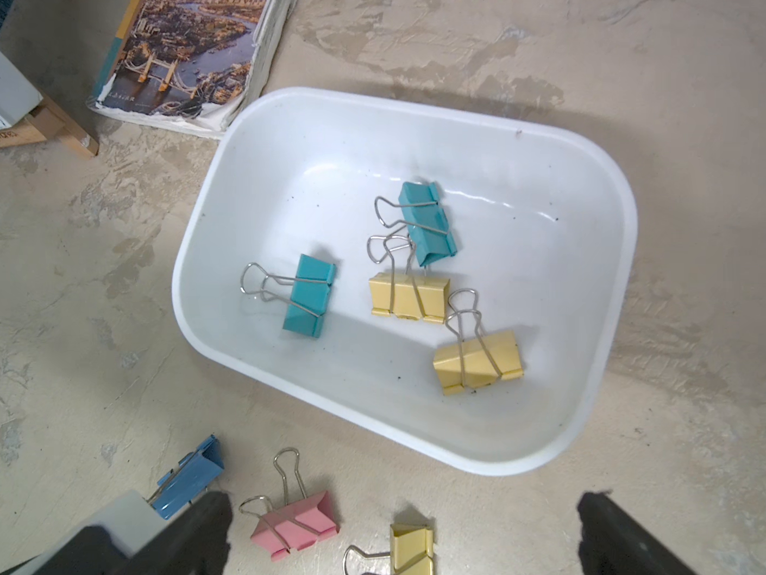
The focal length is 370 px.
What is the longest dimension of the white storage box at (x=538, y=204)? Reply in plain English.
Answer: Roughly 24.9cm.
Verify: width of the white storage box at (x=538, y=204) > 30cm?
Answer: No.
